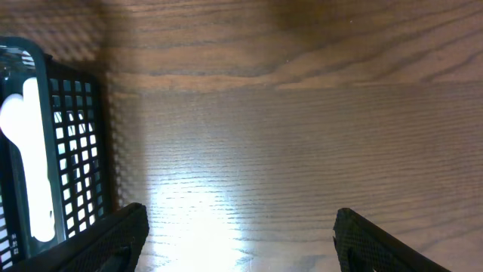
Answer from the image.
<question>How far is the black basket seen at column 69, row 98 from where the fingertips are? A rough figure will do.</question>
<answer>18 cm.</answer>
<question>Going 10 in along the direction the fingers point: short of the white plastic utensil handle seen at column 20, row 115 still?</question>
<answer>No.</answer>
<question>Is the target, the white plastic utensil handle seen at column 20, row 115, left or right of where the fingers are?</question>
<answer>Left.</answer>
